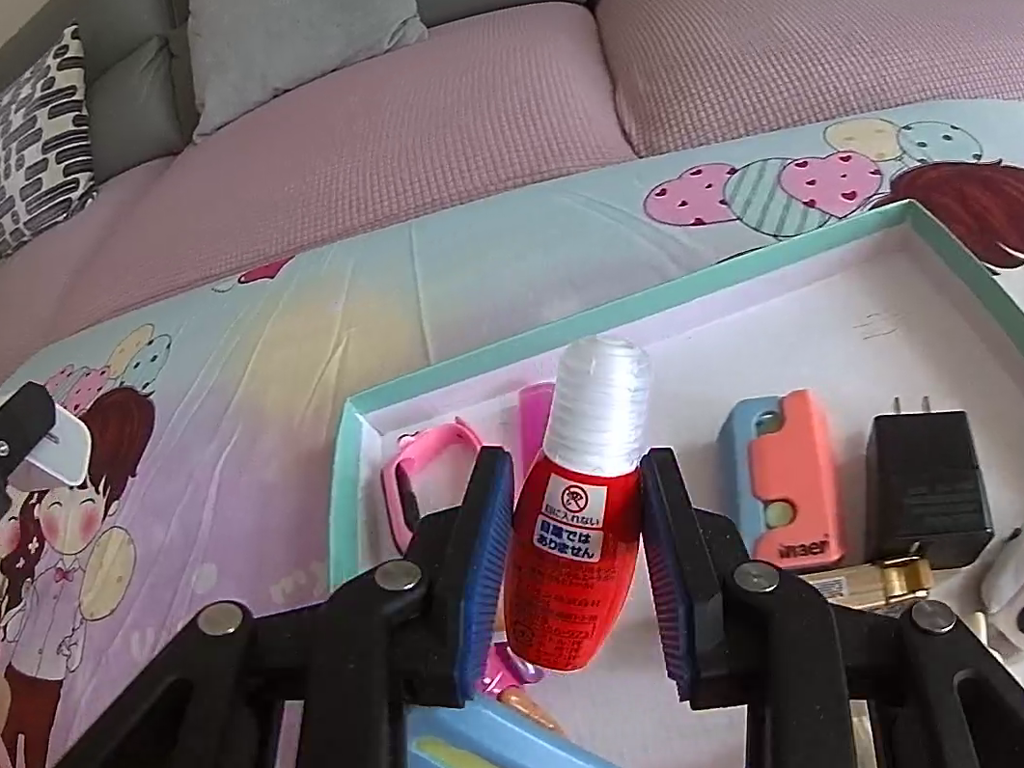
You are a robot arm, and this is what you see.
[request] What's smaller in real life, the white cap at (597, 418) or the black adapter at (930, 509)?
[reply] the white cap
[request] Moving the tray at (871, 309) horizontally to reach the white cap at (597, 418): right or left?
[reply] left
[request] In the photo, does the white cap at (597, 418) lie right or left of the black adapter at (930, 509)?
[reply] left
[request] depth check: moving the black adapter at (930, 509) to the tray at (871, 309), does it go closer to the camera or farther from it?
[reply] farther
[request] Suppose the white cap at (597, 418) doesn't move. Would the tray at (871, 309) have to travel farther from the camera or closer to the camera to reach it?
[reply] closer
[request] Image question: is the tray at (871, 309) up or down from the black adapter at (930, 509)?
[reply] up
